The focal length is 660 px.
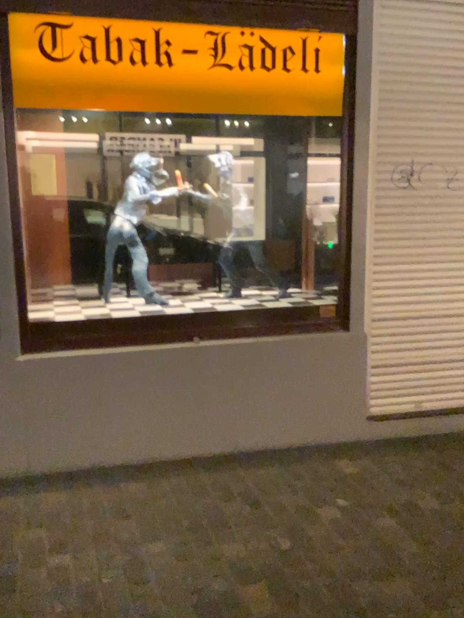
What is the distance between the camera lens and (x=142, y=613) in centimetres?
239

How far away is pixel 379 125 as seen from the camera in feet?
12.4

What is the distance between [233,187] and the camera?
392cm

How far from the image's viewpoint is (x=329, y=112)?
12.3 feet

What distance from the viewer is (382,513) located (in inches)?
123

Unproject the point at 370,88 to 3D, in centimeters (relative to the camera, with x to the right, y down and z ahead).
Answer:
(77, -124, 370)

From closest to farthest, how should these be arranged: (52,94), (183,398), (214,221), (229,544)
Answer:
1. (229,544)
2. (52,94)
3. (183,398)
4. (214,221)

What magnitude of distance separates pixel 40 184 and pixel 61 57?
64cm

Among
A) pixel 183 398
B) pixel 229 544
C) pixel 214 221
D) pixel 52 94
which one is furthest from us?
pixel 214 221

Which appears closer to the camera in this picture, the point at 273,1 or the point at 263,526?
the point at 263,526

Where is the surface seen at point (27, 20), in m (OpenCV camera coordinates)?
(-0.99, -1.40, 3.22)

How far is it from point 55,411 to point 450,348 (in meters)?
2.41

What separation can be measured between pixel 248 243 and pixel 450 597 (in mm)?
2283

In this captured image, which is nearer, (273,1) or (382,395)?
(273,1)

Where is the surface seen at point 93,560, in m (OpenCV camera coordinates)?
(-0.56, 1.02, 2.70)

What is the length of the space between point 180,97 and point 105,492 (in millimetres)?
2071

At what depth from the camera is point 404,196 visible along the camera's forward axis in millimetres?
3900

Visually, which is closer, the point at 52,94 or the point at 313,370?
the point at 52,94

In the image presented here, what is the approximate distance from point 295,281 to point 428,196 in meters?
1.10

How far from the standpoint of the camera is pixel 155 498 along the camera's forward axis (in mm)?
3238

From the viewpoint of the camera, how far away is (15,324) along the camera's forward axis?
3362 millimetres

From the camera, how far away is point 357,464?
3.66m

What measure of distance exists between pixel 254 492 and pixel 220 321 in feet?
3.25
